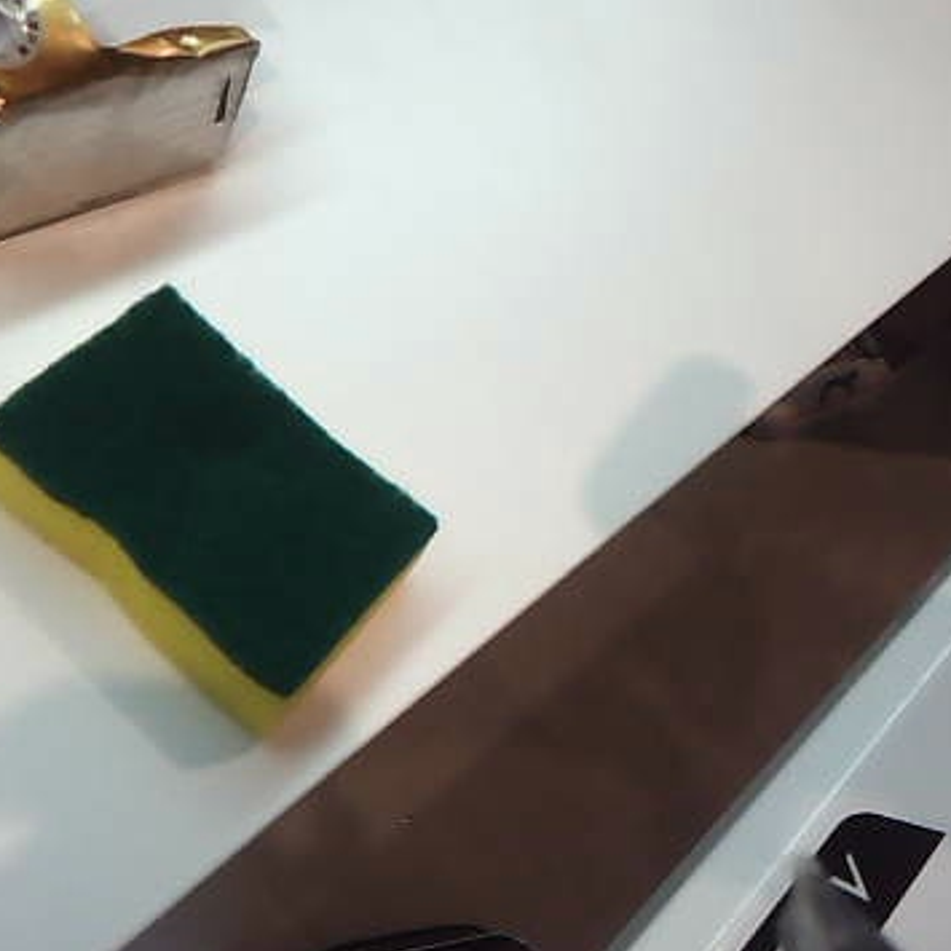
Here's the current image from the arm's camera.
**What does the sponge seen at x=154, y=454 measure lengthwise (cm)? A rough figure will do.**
Approximately 10cm.

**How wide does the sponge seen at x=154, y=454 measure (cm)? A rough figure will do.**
Approximately 7cm.

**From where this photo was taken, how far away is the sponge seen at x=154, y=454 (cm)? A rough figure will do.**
Approximately 31cm.

